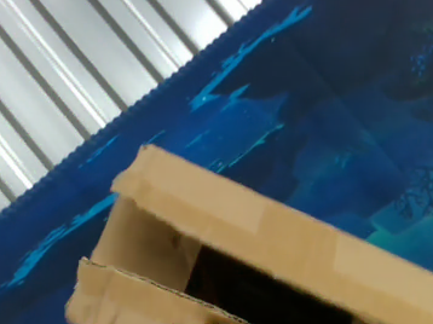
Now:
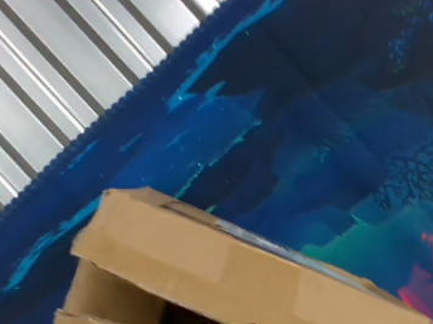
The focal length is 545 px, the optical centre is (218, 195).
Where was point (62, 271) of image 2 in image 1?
[72, 266]
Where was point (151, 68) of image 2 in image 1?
[177, 68]
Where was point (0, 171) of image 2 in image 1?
[17, 161]
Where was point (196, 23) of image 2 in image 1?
[223, 29]
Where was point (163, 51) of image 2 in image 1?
[190, 53]
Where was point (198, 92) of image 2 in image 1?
[222, 94]
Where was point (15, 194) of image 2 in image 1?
[29, 185]
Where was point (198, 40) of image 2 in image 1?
[225, 44]
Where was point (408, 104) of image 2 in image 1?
[428, 115]
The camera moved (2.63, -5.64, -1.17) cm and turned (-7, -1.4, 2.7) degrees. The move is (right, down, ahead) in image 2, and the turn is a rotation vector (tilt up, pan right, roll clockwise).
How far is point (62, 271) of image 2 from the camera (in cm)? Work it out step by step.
In image 1: (72, 266)
Lens distortion: small
With the camera's turn undone = (72, 266) rotated by (7, 1.4, -2.7) degrees = (89, 205)
Parallax in y = 205 - 271 = -66 px
Pixels from centre = 205 - 195 = 10 px
Depth = (focal length * move down - pixels from centre * move ahead) / parallax = (545 * (-5.64) - 10 * (-1.17)) / (-66) = (-3073.8 - (-11.7)) / (-66) = -3062.1 / (-66) = 46.4 cm
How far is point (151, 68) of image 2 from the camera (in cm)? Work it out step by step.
In image 1: (177, 68)
Lens distortion: small
With the camera's turn undone = (177, 68) rotated by (7, 1.4, -2.7) degrees = (181, -2)
Parallax in y = -2 - 68 = -70 px
Pixels from centre = -2 - 195 = -197 px
Depth = (focal length * move down - pixels from centre * move ahead) / parallax = (545 * (-5.64) - (-197) * (-1.17)) / (-70) = (-3073.8 - 230.49) / (-70) = -3304.29 / (-70) = 47.2 cm
